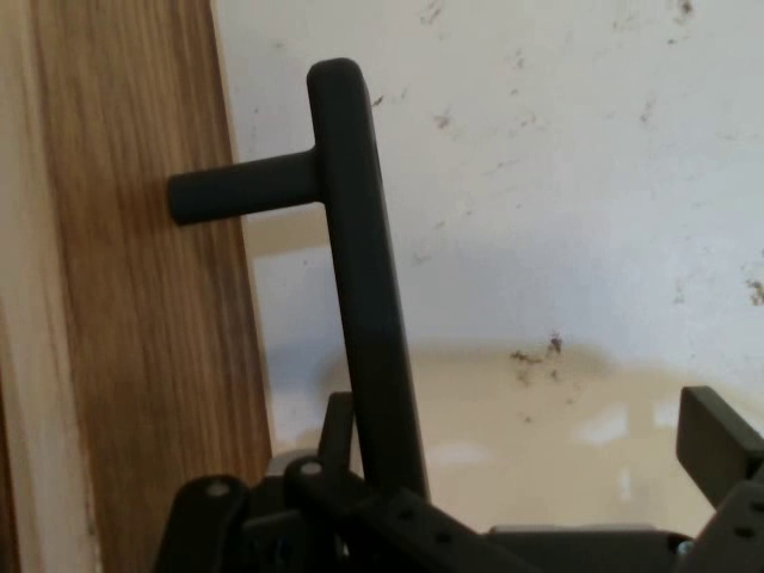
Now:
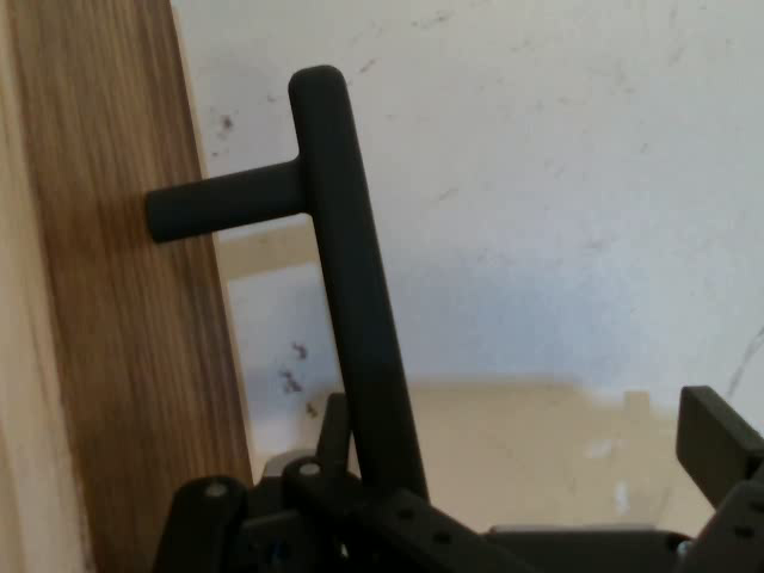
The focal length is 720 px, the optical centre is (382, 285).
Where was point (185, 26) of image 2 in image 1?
out of view
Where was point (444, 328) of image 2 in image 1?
out of view
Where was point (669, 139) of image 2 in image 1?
out of view
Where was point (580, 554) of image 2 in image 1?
on the gripper
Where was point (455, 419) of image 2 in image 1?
out of view
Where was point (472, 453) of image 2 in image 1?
out of view
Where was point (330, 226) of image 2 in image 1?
moved
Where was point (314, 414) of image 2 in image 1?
out of view
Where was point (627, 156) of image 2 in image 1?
out of view
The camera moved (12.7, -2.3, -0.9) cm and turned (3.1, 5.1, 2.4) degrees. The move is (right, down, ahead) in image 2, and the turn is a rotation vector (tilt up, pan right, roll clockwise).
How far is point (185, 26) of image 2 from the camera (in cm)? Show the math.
Match in image 1: out of view, so can't triangulate
Depth ≈ 26.0 cm
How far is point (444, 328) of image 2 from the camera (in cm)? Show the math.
Match in image 1: out of view, so can't triangulate
Depth ≈ 23.9 cm
